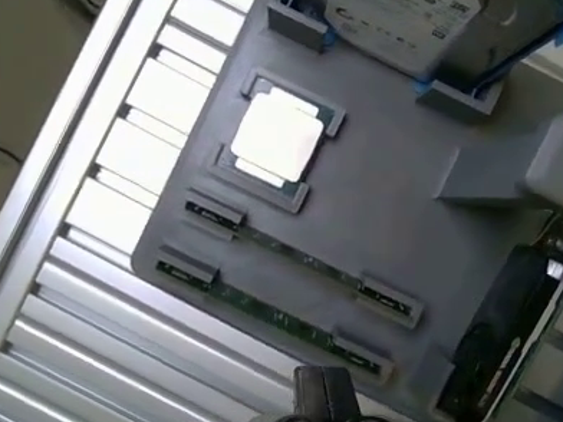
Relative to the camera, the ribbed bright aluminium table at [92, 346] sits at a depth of 0.34 metres.
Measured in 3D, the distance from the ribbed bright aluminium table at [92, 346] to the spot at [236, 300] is 0.09 metres.
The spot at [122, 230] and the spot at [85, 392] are 0.10 metres apart.
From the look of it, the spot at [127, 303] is 0.34 metres from the camera.
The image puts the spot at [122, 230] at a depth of 0.33 metres.
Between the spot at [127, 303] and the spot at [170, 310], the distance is 0.03 metres.
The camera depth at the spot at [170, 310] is 0.33 metres.
